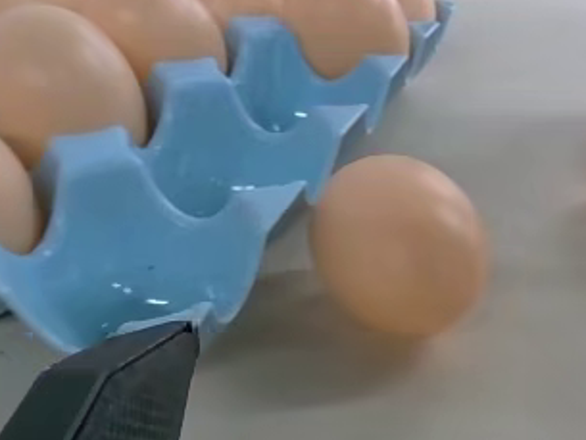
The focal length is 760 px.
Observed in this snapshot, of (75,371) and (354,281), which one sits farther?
(354,281)

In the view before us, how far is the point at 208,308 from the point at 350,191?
0.047 metres

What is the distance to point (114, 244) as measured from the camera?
0.182 meters

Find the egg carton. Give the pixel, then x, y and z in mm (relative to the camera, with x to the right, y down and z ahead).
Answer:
(200,158), at (-24, -16, 215)

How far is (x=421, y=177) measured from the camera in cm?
18.0

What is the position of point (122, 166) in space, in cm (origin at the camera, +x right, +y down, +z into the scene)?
(-3.8, -1.2, 18.3)

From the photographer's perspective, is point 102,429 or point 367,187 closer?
point 102,429

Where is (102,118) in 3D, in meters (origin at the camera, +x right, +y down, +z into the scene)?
(-0.047, -0.025, 0.201)

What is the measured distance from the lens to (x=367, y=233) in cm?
17.3

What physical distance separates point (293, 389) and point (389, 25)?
15.3cm

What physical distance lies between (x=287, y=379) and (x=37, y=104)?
0.299 ft

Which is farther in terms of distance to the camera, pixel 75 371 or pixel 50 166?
pixel 50 166

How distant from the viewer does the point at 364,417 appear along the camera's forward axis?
0.161 m

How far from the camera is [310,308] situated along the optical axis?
7.62 inches

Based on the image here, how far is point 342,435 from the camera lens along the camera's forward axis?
15.6cm

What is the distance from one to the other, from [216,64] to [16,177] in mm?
87

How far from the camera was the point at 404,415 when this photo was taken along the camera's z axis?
0.529 ft

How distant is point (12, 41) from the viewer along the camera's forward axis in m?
0.204
